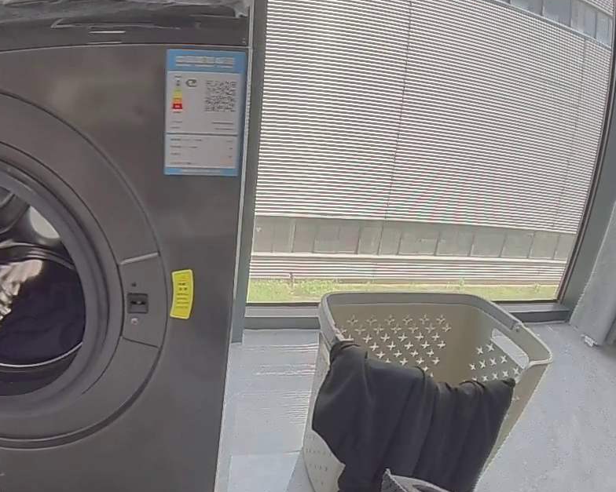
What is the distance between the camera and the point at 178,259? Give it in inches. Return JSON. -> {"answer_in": 14.8}
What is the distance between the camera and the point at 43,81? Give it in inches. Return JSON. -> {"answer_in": 11.2}
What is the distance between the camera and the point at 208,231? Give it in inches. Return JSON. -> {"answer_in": 14.8}
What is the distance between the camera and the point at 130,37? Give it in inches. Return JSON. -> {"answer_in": 11.7}
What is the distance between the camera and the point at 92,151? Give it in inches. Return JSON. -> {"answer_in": 12.7}
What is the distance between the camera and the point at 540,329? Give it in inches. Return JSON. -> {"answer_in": 62.2}
